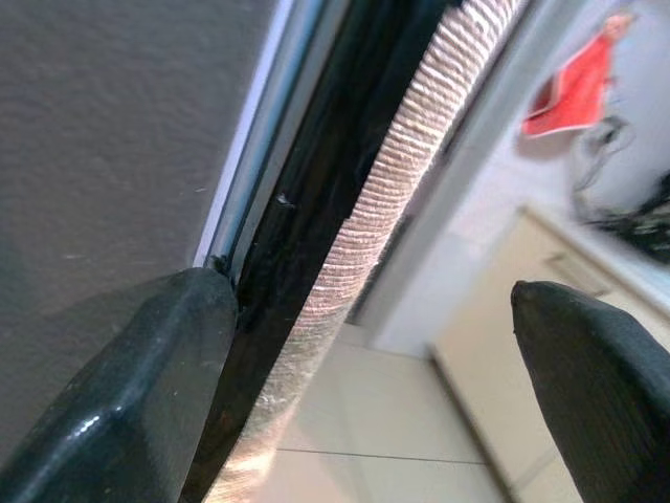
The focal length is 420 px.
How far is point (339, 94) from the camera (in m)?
0.078
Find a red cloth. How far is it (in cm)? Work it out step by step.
Location: (571, 100)
Edge pixels: (555, 74), (600, 119)
Size in pixels = sqrt((600 - 555)^2 + (119 - 74)^2) = 64 px
Actual size ≈ 17.0 cm
Distance from the camera = focal length * actual size / size in pixels = 420 * 17.0 / 64 = 111.6 cm
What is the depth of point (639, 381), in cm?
6.2
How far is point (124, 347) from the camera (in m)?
0.063
